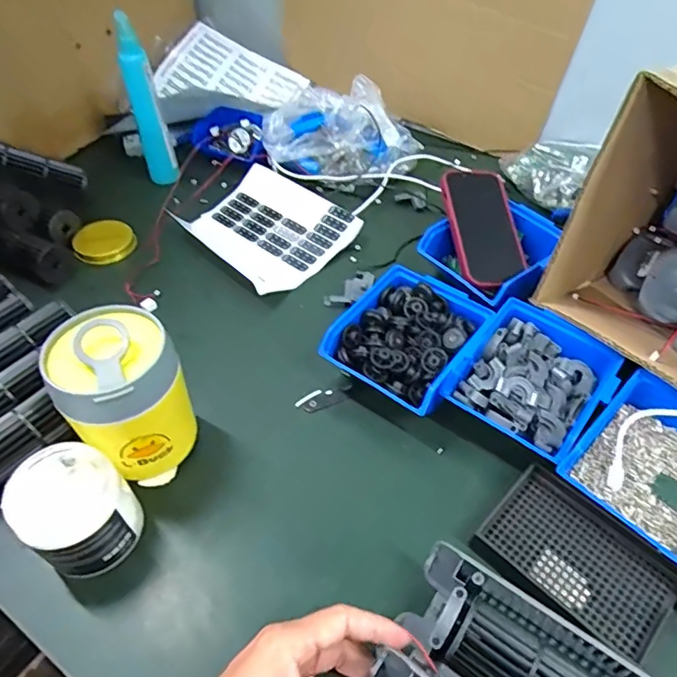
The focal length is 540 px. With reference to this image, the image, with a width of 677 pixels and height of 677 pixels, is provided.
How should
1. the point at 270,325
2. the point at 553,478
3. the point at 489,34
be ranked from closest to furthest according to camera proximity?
the point at 553,478 < the point at 270,325 < the point at 489,34

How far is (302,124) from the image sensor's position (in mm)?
775

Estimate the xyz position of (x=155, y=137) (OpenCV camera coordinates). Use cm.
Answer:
(-25.7, -28.2, 76.8)

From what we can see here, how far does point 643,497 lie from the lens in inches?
17.30

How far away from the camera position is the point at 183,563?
0.428 m

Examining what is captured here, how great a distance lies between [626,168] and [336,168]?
1.386 feet

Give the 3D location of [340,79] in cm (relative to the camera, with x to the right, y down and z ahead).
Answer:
(0.3, -35.7, 74.9)

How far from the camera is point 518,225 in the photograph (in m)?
0.641

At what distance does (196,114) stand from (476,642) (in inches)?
30.59

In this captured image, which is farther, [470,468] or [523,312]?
[523,312]

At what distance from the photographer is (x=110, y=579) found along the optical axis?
0.421m

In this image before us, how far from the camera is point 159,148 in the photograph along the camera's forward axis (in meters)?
0.784

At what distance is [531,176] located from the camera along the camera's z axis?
0.746 metres

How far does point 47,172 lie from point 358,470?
1.860ft

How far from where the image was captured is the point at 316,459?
0.492 meters

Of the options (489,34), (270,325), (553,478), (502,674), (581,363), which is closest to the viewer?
(502,674)

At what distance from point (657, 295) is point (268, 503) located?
1.428 ft

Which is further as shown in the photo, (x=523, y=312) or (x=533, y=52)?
(x=533, y=52)

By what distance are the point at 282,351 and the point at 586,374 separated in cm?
30.4

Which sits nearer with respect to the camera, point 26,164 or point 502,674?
point 502,674

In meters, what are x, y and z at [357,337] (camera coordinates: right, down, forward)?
(0.019, -0.001, 0.523)

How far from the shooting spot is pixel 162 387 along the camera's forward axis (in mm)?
408

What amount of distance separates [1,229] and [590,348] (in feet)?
2.134
